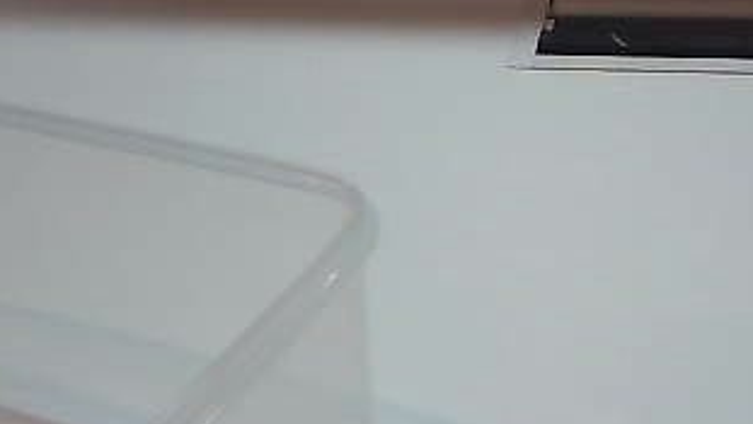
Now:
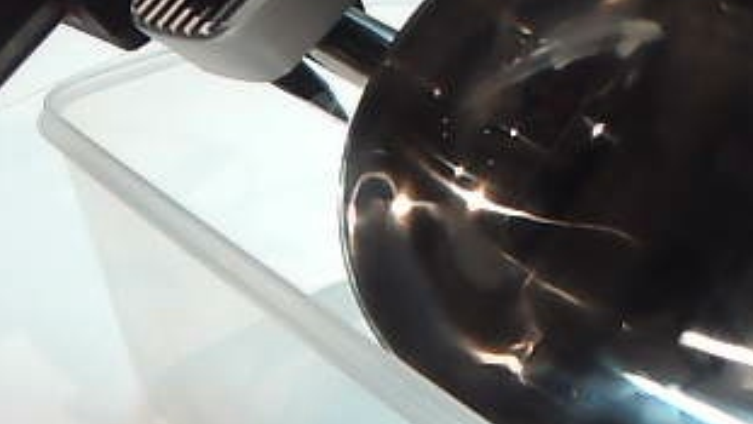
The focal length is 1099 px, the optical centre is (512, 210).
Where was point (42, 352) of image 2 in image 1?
out of view
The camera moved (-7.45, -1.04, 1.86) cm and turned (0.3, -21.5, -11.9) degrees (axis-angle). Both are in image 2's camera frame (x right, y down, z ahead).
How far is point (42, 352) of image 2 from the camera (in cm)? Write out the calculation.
Same point in image 1: out of view, so can't triangulate
Depth ≈ 38.6 cm
